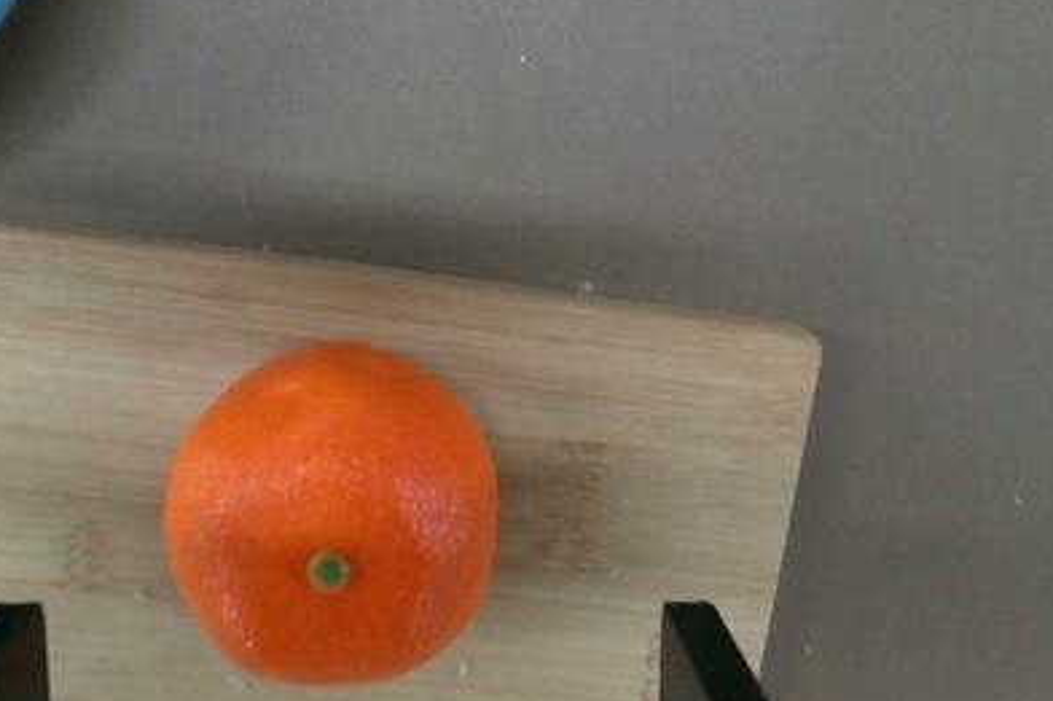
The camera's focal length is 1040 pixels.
Find the depth of the orange at (334, 487). [centimetres]
Answer:
20.9 cm.
Grasp planning: width of the orange at (334, 487), in centimetres?
Answer:
7.0 cm.
